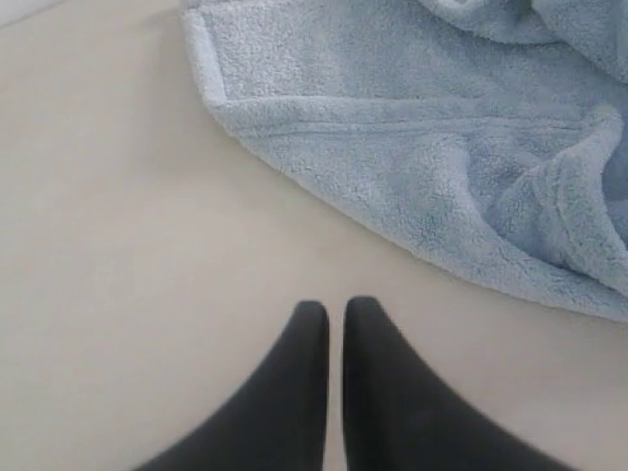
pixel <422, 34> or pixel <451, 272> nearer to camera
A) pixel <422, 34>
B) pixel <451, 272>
B
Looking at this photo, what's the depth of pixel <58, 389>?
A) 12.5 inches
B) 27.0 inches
A
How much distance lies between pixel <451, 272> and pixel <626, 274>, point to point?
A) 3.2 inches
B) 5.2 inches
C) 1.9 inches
A
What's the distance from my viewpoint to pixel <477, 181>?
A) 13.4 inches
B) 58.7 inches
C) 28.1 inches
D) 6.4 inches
A
